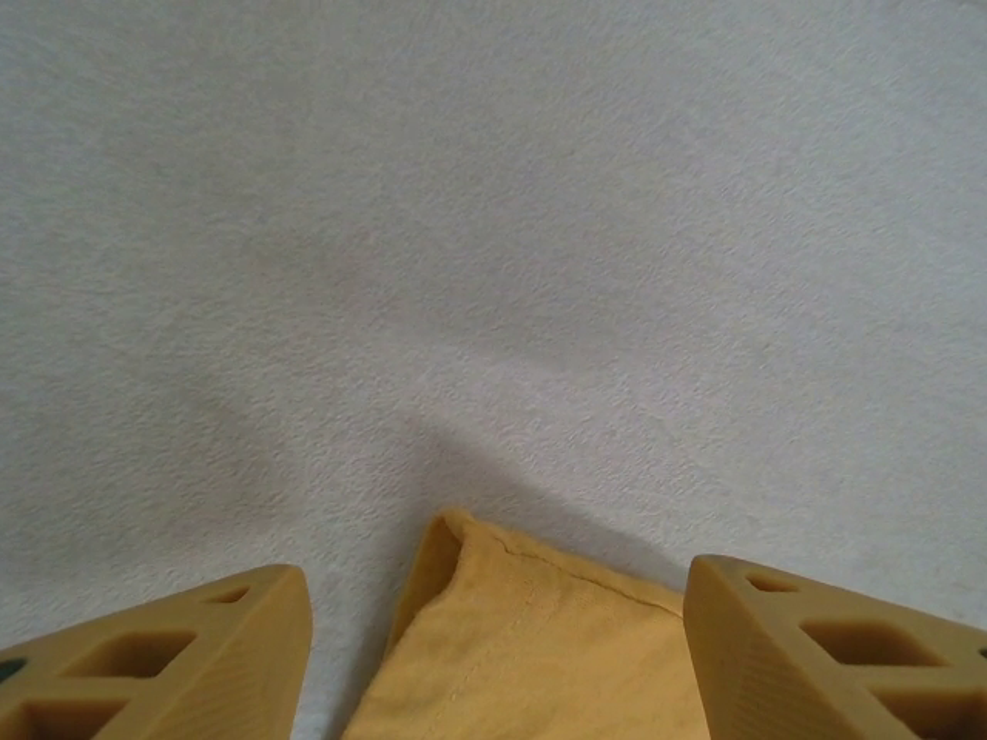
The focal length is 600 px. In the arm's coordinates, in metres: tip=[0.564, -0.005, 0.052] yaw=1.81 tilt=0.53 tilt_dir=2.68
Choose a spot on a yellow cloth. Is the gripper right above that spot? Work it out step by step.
Yellow cloth: pixel (522, 640)
Going straight down, the gripper lands at: (455, 545)
Error right in the image: about 0.015 m
Error up in the image: about -0.023 m
Image right, in the arm's axes = (cos(yaw), sin(yaw)) = (cos(1.81), sin(1.81)) = (-0.237, 0.972)
Image up, in the arm's axes = (-sin(yaw), cos(yaw)) = (-0.972, -0.237)
Move = error right * image right + error up * image up = 0.015 * (-0.237, 0.972) + (-0.023) * (-0.972, -0.237) = (0.019, 0.020) m
Goal = tip + move = (0.564, -0.005) + (0.019, 0.020) = (0.583, 0.015) m
Length of the move = sqrt(0.019^2 + 0.020^2) = 0.028 m
Lined up (within 0.02 m)? 0.028 >= 0.02, so no
